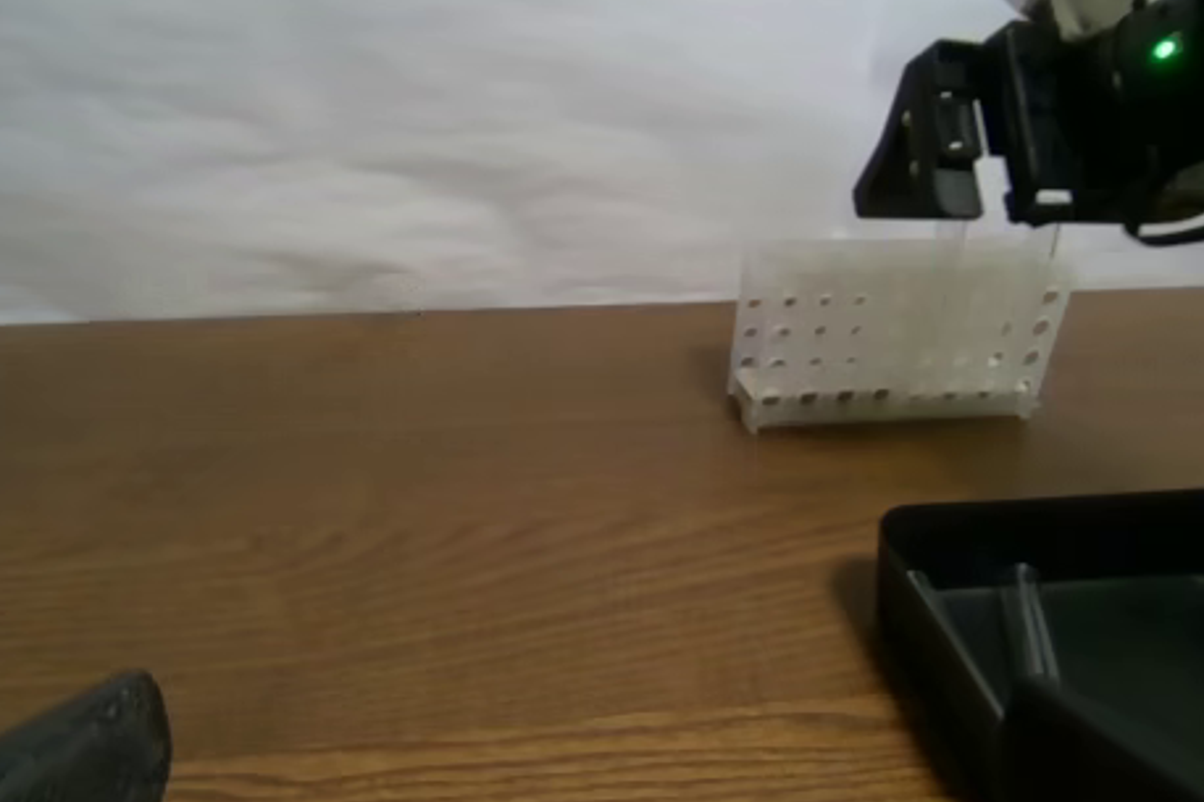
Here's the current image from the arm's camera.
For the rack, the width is eleven centimetres.
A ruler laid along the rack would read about nineteen centimetres.
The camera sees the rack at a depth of forty-eight centimetres.
